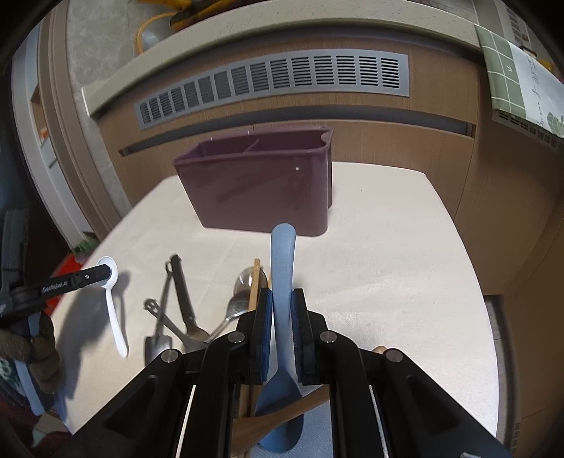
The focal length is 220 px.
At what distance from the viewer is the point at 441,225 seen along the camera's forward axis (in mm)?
228

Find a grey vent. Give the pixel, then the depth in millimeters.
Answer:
[275,81], 306 millimeters

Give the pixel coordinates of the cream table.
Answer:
(388, 247)

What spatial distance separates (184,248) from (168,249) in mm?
28

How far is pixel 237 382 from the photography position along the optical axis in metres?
0.063

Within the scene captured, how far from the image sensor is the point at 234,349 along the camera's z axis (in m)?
0.069

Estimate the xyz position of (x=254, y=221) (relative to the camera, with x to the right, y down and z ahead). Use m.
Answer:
(-0.032, -0.022, 0.258)

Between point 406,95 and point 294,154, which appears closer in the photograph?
point 294,154

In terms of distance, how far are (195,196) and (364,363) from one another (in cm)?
25.8

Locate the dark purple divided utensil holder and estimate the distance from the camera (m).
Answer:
(261, 190), 0.223 m

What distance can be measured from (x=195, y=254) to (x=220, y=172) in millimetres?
108

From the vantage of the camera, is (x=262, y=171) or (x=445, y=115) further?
(x=445, y=115)

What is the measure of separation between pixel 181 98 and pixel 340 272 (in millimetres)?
451

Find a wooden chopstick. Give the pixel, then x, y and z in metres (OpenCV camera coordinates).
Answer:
[255, 282], at (-0.024, 0.039, 0.194)

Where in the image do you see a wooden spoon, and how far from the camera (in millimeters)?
(279,419), 90 millimeters

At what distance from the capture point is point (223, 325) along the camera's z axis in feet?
0.585

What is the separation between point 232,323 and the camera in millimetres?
178

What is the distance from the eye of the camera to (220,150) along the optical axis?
280mm

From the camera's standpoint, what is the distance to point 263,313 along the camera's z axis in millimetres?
93

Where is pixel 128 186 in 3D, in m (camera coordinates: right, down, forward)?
(-0.494, -0.172, 0.562)

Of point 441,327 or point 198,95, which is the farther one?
point 198,95

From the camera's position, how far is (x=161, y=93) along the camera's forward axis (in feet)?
1.134

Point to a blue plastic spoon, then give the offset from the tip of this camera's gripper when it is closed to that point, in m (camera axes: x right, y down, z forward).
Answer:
[282,268], offset (0.000, -0.021, -0.013)
